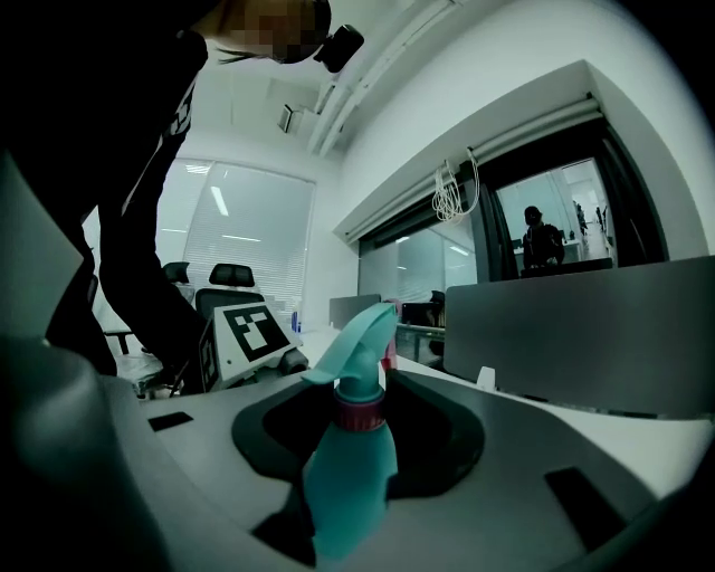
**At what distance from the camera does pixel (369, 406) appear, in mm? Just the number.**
81

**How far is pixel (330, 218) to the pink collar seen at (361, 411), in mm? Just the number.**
1964

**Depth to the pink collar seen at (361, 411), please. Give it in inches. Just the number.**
3.1

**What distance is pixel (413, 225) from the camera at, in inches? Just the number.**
57.1

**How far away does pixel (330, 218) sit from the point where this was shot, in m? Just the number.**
1.818

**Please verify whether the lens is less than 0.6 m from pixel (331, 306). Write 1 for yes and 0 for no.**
0

